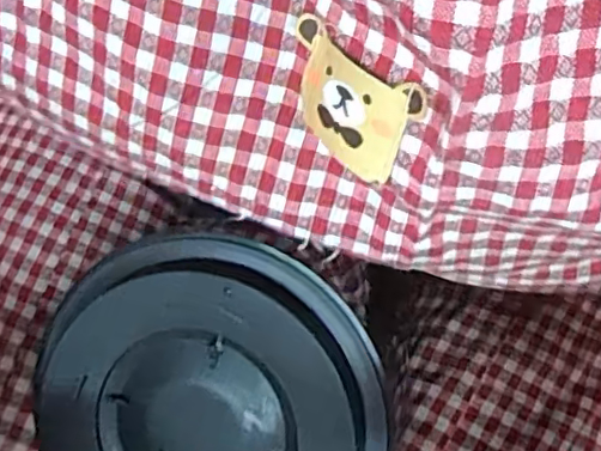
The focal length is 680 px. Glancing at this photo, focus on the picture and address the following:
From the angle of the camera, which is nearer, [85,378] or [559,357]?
[85,378]

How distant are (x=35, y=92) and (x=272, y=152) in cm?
7.9

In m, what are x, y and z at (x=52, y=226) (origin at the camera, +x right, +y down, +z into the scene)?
(-0.111, -0.002, 0.318)

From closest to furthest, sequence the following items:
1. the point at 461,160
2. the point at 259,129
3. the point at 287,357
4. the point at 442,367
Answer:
the point at 461,160 → the point at 259,129 → the point at 287,357 → the point at 442,367

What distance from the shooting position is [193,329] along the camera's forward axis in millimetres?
236

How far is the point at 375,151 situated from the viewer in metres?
0.180

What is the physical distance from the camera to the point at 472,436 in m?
0.306

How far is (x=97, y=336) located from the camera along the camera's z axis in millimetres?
242

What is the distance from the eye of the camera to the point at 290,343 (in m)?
0.226

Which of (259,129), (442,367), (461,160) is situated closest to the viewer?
(461,160)

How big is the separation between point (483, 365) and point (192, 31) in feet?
0.677

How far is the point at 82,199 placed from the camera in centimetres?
32.3

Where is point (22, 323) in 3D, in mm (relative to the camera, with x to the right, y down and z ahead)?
(-117, 39, 305)

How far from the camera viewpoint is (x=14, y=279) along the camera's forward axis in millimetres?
311

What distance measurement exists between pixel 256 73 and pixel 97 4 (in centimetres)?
4.8

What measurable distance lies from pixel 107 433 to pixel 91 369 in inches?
0.92

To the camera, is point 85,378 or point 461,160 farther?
point 85,378

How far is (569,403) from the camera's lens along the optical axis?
1.029 ft

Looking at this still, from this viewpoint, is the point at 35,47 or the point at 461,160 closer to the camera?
the point at 461,160

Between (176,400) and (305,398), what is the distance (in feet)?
0.151

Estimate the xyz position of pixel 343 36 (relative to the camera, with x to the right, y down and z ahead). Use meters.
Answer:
(0.011, -0.051, 0.175)

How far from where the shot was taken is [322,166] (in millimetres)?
207

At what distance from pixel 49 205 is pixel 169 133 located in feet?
0.455
